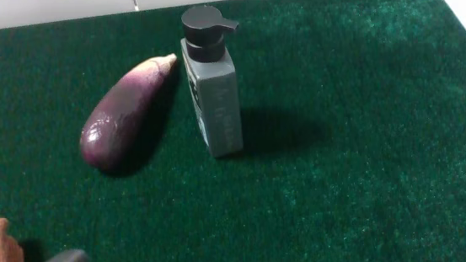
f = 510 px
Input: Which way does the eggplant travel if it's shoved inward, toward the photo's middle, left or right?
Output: Right.
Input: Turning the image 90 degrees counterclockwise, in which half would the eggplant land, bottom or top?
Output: Bottom.
